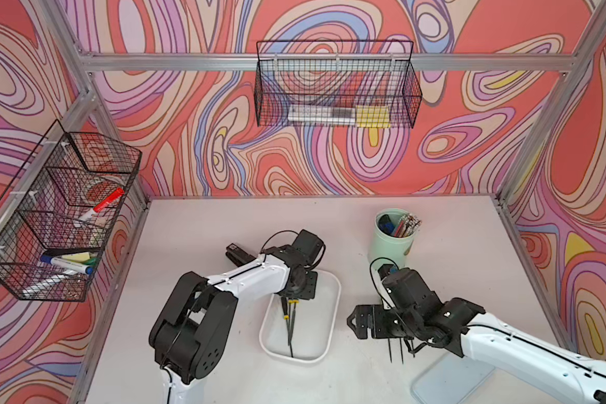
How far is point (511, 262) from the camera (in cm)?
107.1
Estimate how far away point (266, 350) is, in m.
0.84
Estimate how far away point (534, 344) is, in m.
0.51
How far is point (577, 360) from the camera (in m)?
0.47
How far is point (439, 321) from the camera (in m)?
0.60
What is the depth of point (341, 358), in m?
0.90
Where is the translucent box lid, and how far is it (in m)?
(440, 389), 0.828 m
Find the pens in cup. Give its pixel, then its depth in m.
(408, 222), 0.918 m
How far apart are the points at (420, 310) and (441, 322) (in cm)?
5.2
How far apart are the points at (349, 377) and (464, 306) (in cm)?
37.5
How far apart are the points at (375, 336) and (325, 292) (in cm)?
29.5
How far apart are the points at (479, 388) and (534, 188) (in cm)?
62.6
